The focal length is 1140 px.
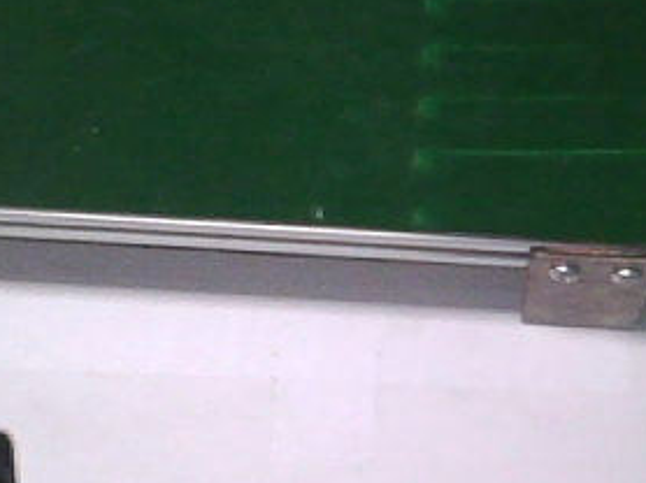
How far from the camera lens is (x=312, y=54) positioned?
302 mm

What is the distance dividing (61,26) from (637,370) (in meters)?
0.191

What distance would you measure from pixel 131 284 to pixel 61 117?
7.3cm

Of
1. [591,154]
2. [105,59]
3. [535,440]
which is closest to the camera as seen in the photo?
[591,154]

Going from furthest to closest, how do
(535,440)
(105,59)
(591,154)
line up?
(535,440)
(105,59)
(591,154)

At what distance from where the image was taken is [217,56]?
0.304 metres

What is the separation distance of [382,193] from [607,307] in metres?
0.077

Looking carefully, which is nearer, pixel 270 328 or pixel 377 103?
pixel 377 103

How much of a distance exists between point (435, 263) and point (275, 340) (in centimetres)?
7.8

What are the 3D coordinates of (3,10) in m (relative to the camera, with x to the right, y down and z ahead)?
(-0.085, -0.062, 0.313)

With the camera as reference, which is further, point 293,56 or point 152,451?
point 152,451

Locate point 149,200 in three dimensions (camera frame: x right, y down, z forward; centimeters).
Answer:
(-4.4, -1.0, 29.4)

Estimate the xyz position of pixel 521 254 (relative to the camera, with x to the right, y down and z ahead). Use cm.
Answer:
(5.0, 0.3, 28.5)

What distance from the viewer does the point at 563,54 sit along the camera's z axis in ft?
0.966

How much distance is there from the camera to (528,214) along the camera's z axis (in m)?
0.283

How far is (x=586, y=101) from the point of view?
290 millimetres

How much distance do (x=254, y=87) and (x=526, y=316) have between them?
0.107 meters

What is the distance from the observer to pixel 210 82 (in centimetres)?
30.2

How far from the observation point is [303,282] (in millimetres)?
356

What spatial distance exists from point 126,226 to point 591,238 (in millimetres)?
117

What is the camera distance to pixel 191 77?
11.91 inches

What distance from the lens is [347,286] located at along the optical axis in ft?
1.162
